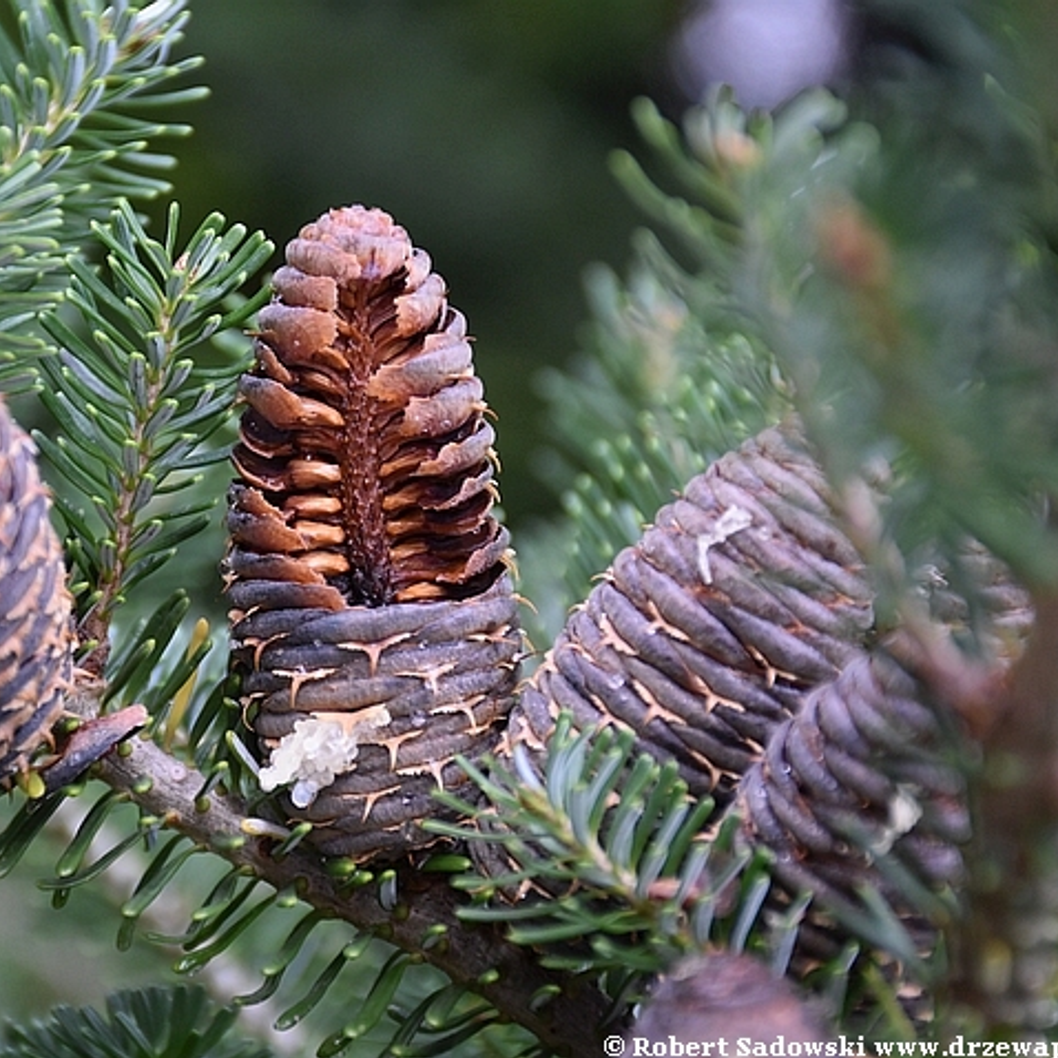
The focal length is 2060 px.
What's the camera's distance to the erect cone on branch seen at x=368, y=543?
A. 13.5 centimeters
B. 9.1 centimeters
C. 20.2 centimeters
C
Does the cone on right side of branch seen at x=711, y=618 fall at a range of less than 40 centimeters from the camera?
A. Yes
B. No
A
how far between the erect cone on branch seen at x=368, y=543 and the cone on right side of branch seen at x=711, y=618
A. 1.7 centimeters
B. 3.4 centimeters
B
